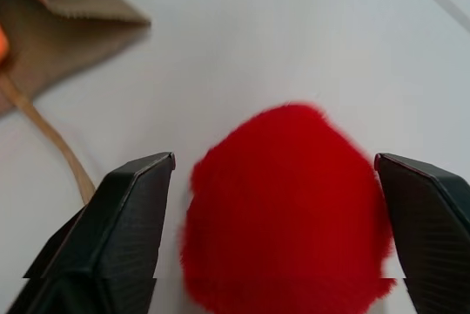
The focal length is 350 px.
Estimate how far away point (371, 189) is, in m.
0.090
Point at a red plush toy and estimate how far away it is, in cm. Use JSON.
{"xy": [287, 234], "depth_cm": 8.0}
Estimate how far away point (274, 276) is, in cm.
7.9
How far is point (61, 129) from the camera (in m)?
0.122
